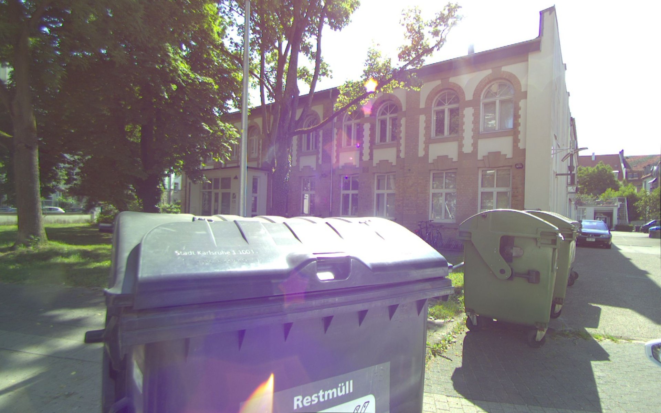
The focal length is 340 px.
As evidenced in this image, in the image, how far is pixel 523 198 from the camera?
12893mm

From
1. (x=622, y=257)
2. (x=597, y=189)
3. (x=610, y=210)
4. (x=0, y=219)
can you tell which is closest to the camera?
(x=622, y=257)

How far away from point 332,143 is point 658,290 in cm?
1445

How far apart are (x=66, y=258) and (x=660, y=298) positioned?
39.0 feet

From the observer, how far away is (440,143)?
15.0 meters

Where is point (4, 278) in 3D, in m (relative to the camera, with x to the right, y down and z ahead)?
(-5.39, 1.10, 5.56)

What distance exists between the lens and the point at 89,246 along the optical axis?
9.15 metres

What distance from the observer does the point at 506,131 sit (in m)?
13.4

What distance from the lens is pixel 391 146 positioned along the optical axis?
1641cm

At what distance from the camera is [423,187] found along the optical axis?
15384 mm

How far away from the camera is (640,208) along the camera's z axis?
57924 millimetres

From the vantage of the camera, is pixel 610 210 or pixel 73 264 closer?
pixel 73 264

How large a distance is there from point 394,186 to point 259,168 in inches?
351

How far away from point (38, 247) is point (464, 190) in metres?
14.1

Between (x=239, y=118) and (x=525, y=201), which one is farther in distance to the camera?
(x=525, y=201)

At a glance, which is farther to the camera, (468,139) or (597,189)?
(597,189)

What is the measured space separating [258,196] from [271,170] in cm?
823

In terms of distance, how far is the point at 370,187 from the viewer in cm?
1714

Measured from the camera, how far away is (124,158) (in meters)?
13.1

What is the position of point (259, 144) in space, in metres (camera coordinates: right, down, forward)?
(-4.80, -4.01, 22.00)

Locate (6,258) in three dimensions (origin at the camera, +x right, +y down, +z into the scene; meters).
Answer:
(-7.02, 1.03, 7.29)

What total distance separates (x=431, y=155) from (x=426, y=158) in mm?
247

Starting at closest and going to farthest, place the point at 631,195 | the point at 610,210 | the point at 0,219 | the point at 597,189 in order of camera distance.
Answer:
the point at 0,219, the point at 610,210, the point at 631,195, the point at 597,189
